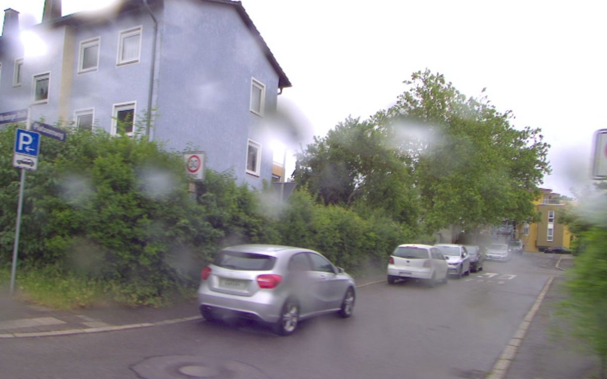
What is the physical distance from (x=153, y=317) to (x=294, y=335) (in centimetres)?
256

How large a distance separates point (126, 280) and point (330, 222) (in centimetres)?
899

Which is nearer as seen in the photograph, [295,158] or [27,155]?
[27,155]

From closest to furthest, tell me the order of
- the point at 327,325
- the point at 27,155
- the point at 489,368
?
the point at 489,368, the point at 27,155, the point at 327,325

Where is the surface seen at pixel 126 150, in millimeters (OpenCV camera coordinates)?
(-3536, -759, 9776)

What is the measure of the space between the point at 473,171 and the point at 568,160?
46.8m

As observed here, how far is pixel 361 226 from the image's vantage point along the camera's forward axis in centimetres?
1897

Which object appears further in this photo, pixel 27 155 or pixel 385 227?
pixel 385 227

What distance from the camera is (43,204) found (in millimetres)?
8652

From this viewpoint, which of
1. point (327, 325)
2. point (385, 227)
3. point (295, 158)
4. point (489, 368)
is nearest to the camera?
point (489, 368)

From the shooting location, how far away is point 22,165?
27.5 feet

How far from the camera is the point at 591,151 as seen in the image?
291 inches

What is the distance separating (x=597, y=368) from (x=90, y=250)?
331 inches

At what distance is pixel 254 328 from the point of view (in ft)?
28.1

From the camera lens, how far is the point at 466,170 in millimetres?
50880

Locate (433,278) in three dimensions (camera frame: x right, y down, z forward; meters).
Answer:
(4.52, 3.03, 18.01)

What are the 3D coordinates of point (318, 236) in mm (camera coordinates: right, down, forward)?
(456, 1466, 16152)

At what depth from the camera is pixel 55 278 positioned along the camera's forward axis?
925 cm

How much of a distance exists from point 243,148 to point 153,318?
1431 centimetres

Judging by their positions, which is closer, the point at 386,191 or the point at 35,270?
the point at 35,270

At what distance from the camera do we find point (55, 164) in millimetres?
8667

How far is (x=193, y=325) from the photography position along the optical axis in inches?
335

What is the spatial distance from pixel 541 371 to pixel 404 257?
11.1 metres
